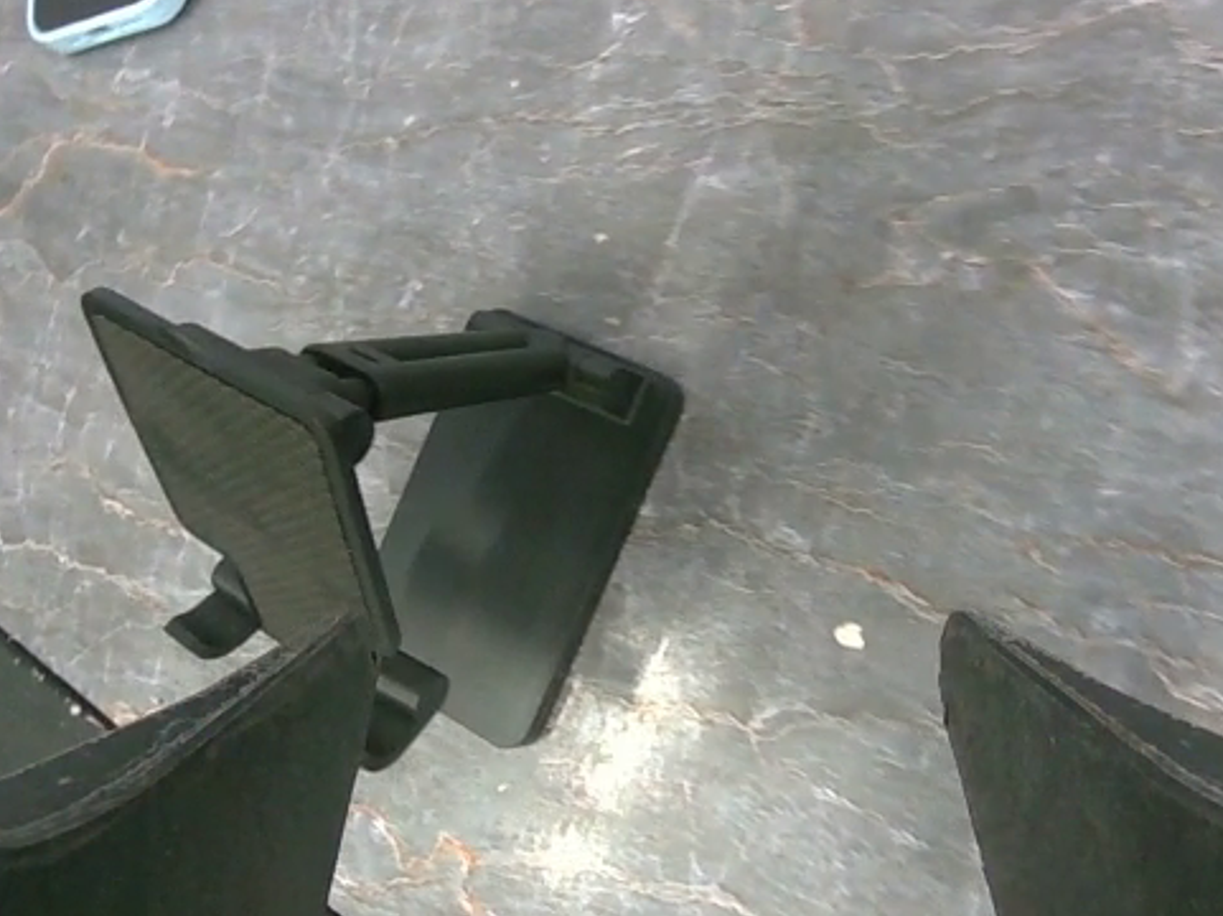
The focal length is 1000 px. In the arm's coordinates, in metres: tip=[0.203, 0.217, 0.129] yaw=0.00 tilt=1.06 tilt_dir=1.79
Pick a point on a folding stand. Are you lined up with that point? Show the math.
Folding stand: pixel (509, 545)
Where the gripper would land, going straight down: (827, 641)
Error right in the picture ~ -0.089 m
Error up in the picture ~ 0.028 m
Picture right, in the arm's axes = (cos(yaw), sin(yaw)) = (cos(0.00), sin(0.00)) = (1.000, 0.000)
Picture up, in the arm's axes = (-sin(yaw), cos(yaw)) = (0.000, 1.000)
Move = error right * picture right + error up * picture up = -0.089 * (1.000, 0.000) + 0.028 * (0.000, 1.000) = (-0.089, 0.028) m
New position = tip + move = (0.203, 0.217) + (-0.089, 0.028) = (0.114, 0.245) m
Distance to move = sqrt((-0.089)**2 + 0.028**2) = 0.093 m
Lined up (within 0.02 m)? 0.093 >= 0.02, so no
